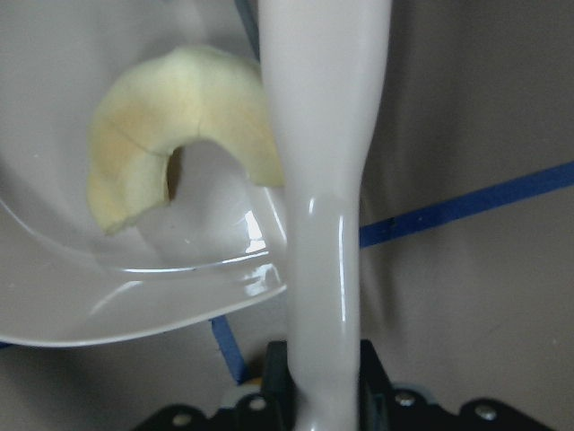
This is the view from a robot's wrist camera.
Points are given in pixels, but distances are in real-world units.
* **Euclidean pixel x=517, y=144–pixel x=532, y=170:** 0.5 in
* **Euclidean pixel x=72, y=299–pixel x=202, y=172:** 3.2 in
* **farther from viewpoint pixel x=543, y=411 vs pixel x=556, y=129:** Pixel x=543, y=411
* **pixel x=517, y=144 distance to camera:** 6.7 in
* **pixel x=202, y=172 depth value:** 6.8 in
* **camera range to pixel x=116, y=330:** 6.8 in
